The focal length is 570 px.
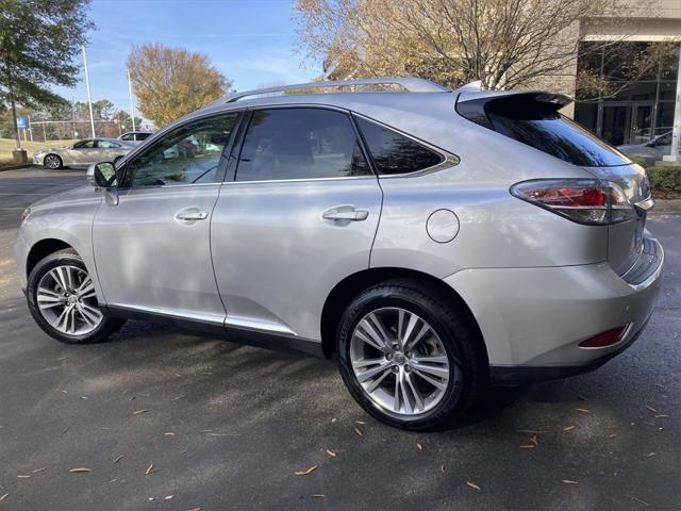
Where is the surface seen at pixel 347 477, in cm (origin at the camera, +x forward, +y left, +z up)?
(270, -3, -105)

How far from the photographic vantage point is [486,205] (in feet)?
8.84

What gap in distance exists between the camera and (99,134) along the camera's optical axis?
67.4 meters

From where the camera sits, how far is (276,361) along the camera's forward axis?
4102mm

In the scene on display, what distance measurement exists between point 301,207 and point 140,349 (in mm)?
2038

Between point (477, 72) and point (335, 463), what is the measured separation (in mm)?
10189

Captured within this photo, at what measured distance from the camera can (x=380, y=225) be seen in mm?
2914

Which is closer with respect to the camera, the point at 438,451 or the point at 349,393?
the point at 438,451

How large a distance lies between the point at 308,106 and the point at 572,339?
1937mm

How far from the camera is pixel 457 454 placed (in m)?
2.88

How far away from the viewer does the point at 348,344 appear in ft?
10.4

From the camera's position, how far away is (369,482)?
2.66 m

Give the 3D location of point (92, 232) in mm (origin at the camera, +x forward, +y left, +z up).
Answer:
(4035, 1752, 161)

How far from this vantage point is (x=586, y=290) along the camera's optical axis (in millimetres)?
2578

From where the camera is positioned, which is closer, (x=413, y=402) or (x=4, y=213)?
(x=413, y=402)

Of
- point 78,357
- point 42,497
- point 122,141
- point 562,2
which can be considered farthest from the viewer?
point 122,141

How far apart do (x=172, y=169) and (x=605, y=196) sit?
268 centimetres

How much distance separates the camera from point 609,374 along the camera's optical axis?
3770 millimetres

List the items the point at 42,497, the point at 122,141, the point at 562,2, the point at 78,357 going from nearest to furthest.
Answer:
1. the point at 42,497
2. the point at 78,357
3. the point at 562,2
4. the point at 122,141

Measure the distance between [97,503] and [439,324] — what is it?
178cm

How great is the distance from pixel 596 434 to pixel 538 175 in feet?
4.69

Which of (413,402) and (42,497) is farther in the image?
(413,402)

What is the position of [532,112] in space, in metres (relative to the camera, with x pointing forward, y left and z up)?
(3.19, -1.07, 0.80)
